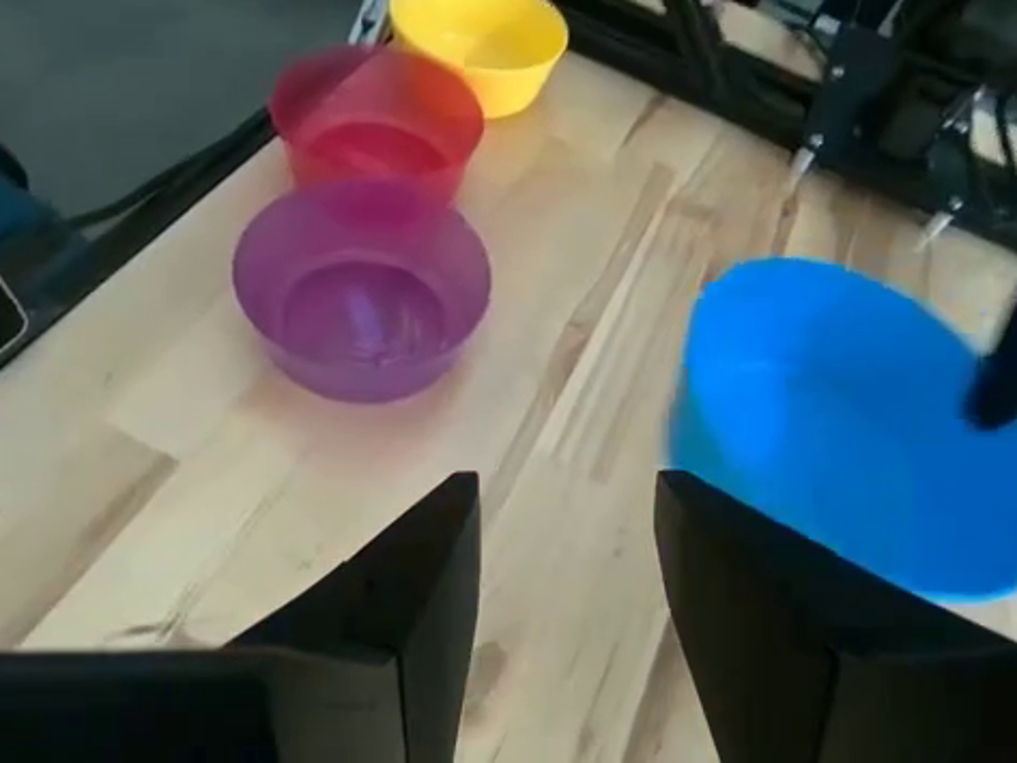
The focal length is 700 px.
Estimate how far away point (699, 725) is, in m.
0.290
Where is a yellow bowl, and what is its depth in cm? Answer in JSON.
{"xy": [491, 31], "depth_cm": 50.8}
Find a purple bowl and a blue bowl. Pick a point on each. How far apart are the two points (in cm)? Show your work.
Purple bowl: pixel (362, 261), depth ≈ 38.8 cm
Blue bowl: pixel (822, 428), depth ≈ 24.2 cm
Difference in the image plane ≈ 20.8 cm
Depth difference = 38.8 − 24.2 = 14.6 cm
Straight-line distance = √(difference in the image plane² + depth difference²) = √(20.8² + 14.6²) = 25.4 cm
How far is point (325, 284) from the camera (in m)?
0.375
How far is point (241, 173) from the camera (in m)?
0.414
